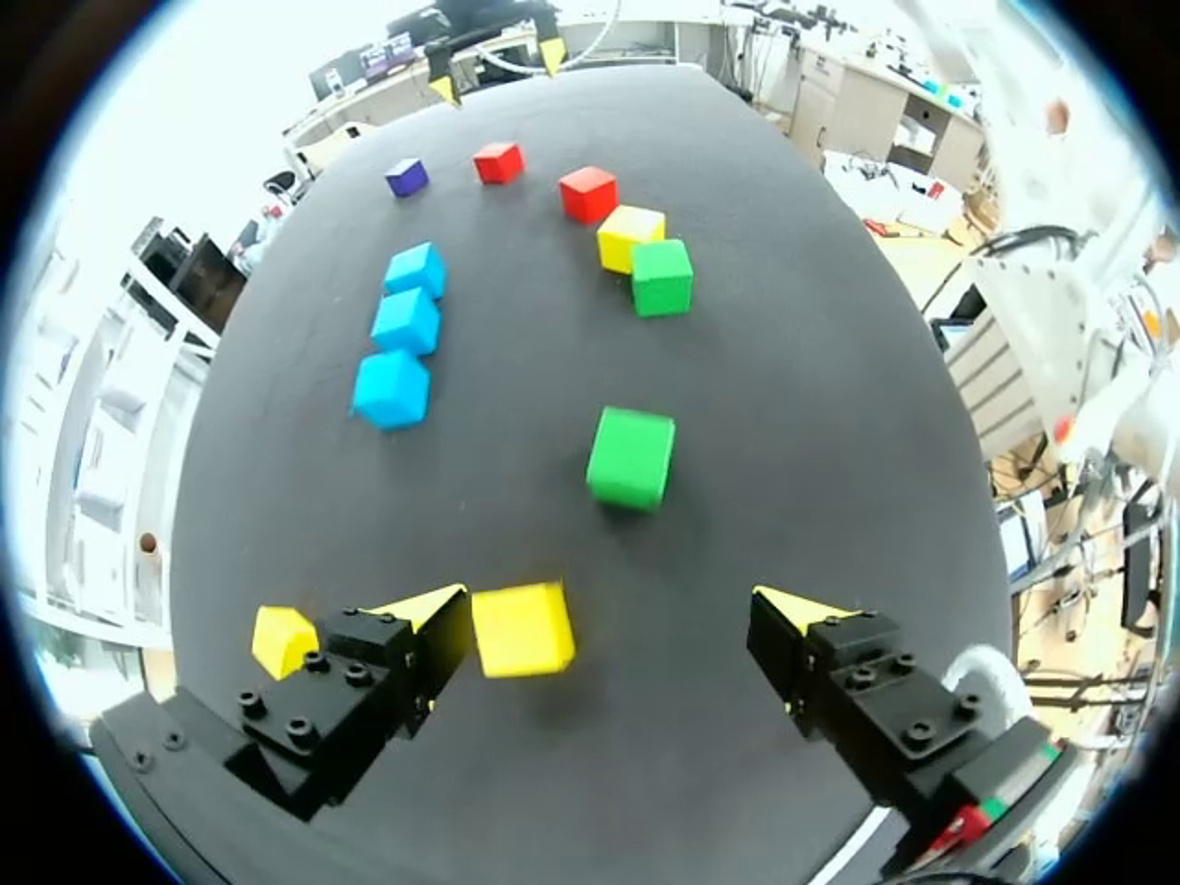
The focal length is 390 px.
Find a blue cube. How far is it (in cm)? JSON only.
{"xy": [391, 391], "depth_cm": 17.0}
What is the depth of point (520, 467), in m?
0.18
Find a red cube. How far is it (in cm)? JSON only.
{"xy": [587, 188], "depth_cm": 21.4}
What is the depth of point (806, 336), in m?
0.20
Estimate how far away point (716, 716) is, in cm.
13.3
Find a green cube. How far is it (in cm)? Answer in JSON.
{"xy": [633, 441], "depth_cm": 15.0}
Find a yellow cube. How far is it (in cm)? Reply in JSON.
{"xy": [522, 622], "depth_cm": 12.9}
